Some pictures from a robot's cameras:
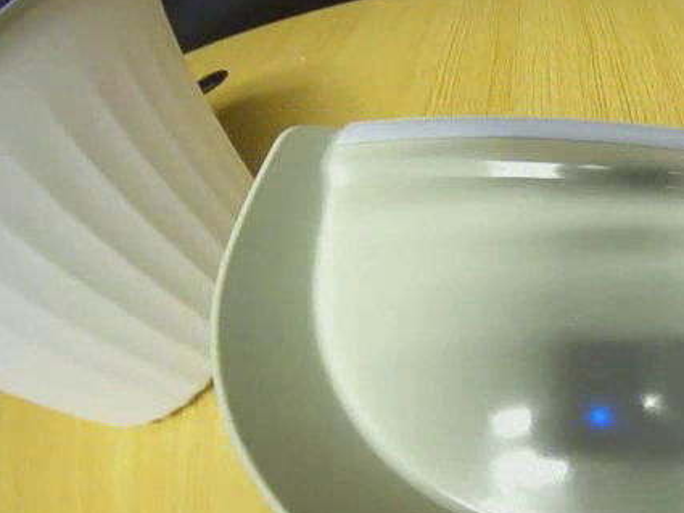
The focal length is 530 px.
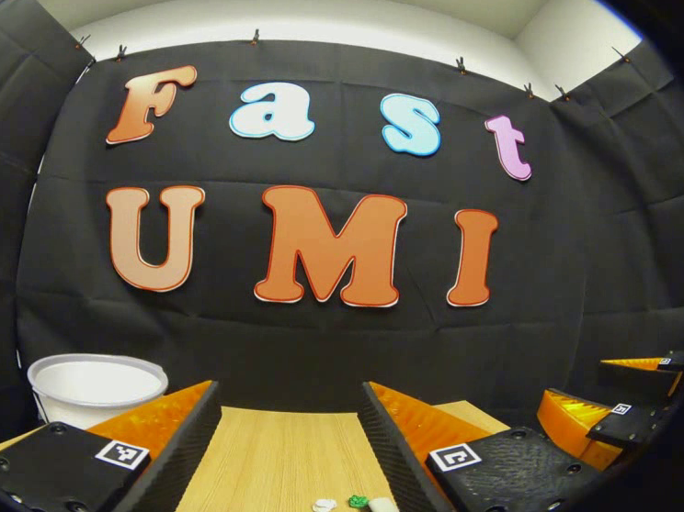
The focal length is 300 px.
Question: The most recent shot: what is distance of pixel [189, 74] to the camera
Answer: 59.8 cm

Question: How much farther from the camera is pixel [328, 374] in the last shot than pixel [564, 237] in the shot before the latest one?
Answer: 55.6 cm

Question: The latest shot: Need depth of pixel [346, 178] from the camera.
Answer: 68.4 cm

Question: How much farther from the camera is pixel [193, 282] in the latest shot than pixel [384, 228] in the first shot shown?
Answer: 44.0 cm

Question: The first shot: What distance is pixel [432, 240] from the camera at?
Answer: 16.8 cm

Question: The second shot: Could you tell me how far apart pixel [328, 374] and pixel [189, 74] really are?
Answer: 102.4 cm

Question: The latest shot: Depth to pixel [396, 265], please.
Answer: 71.5 cm

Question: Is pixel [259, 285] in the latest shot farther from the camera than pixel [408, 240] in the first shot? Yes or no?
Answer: yes

